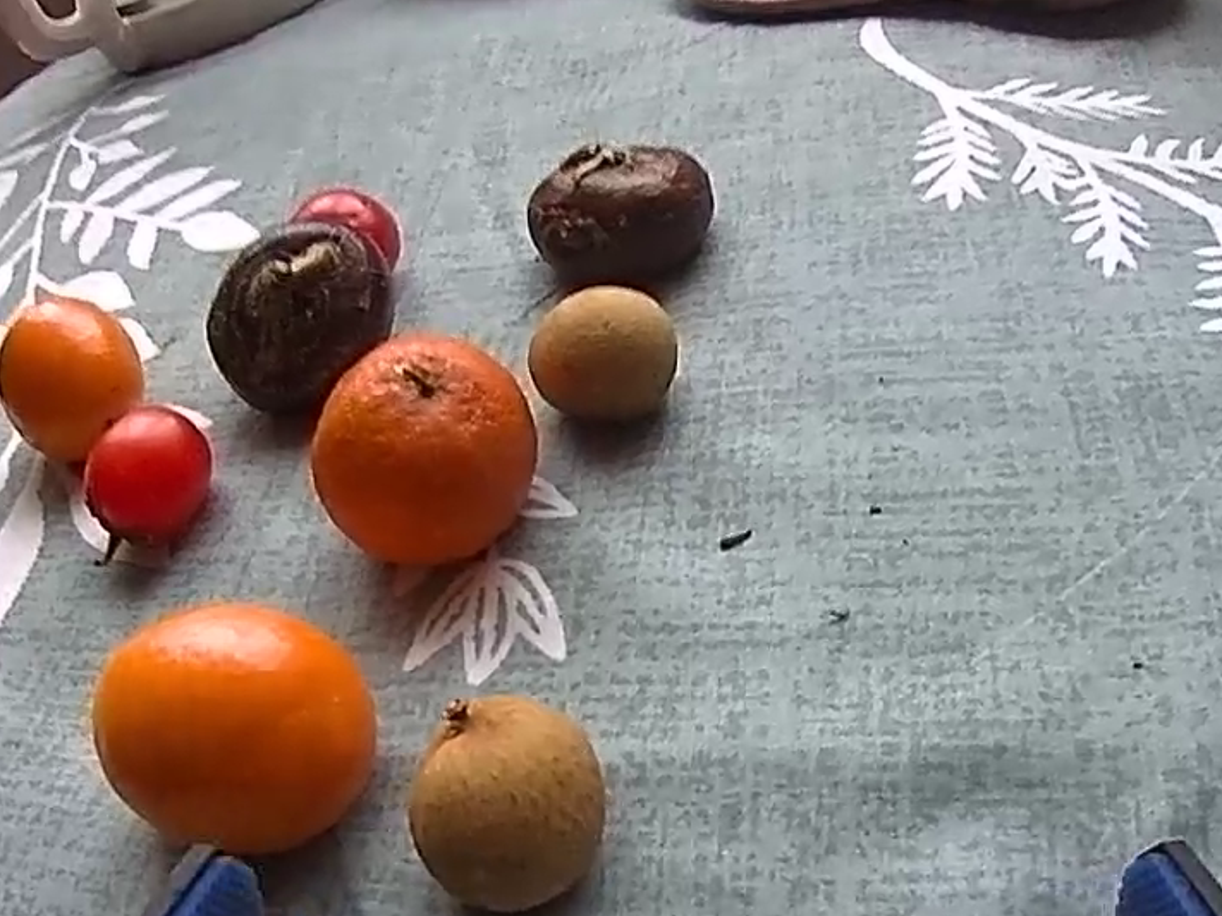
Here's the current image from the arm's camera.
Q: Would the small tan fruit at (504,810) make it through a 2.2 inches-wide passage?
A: Yes.
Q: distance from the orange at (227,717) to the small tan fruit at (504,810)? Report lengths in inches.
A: 1.6
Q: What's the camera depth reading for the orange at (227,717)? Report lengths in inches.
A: 5.2
